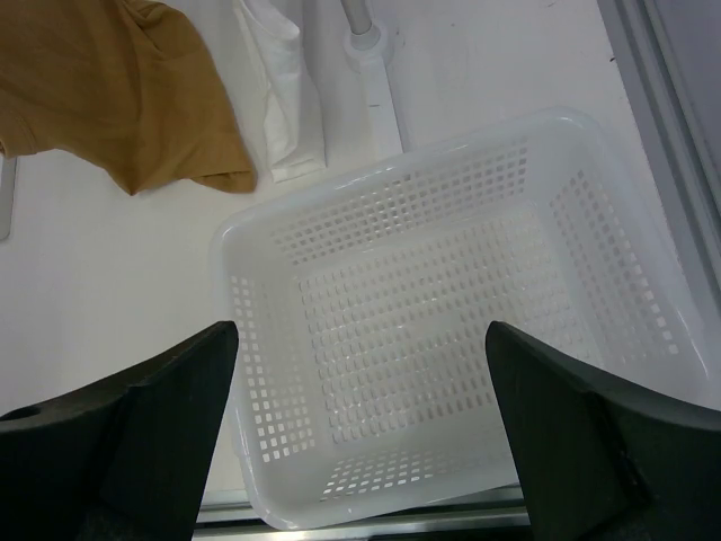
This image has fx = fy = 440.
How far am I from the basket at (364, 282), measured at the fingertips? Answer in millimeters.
311 mm
